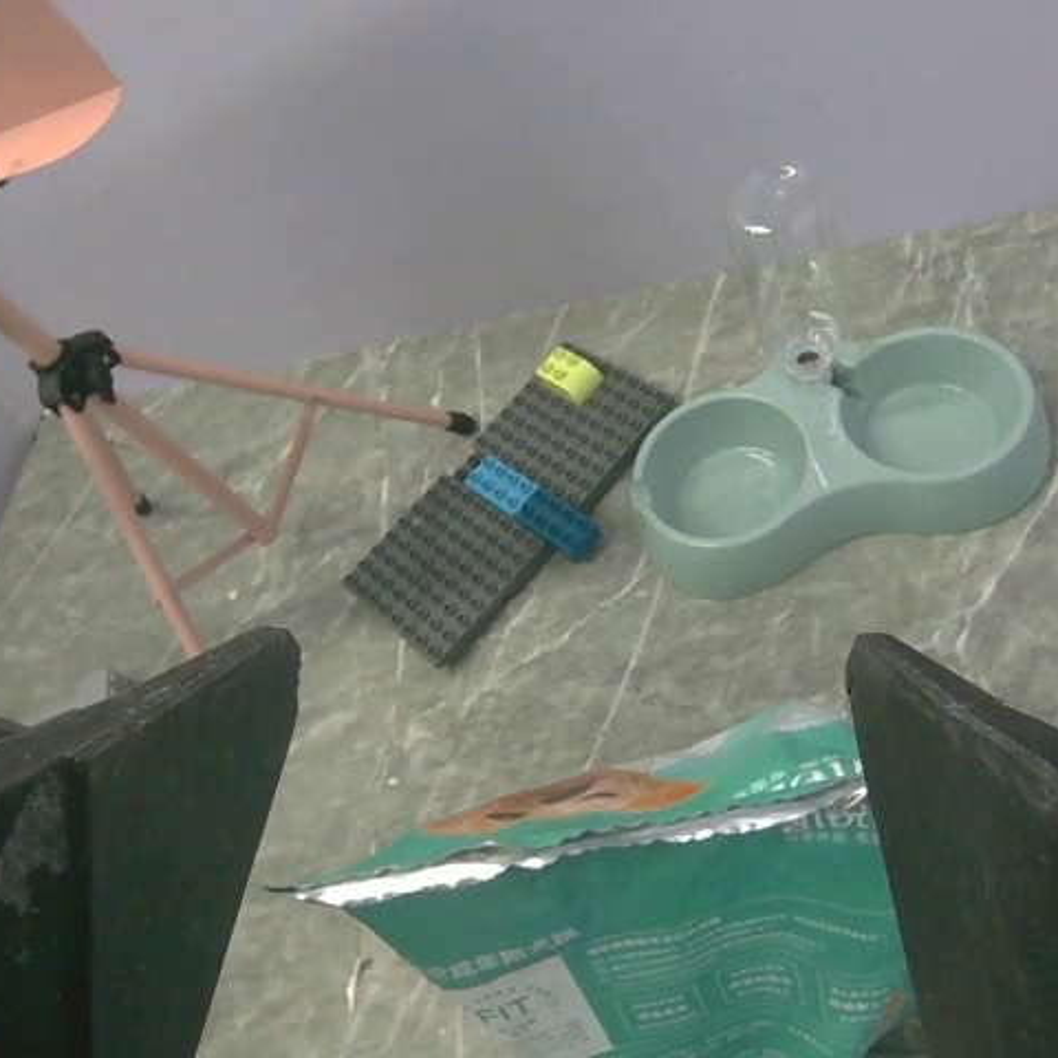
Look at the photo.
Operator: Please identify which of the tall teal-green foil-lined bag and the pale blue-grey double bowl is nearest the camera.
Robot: The tall teal-green foil-lined bag.
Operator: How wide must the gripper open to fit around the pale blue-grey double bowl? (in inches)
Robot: 5.6 in.
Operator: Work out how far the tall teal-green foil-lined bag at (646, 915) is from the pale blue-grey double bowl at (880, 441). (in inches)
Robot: 18.8 in.
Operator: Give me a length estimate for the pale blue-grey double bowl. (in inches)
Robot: 11.3 in.
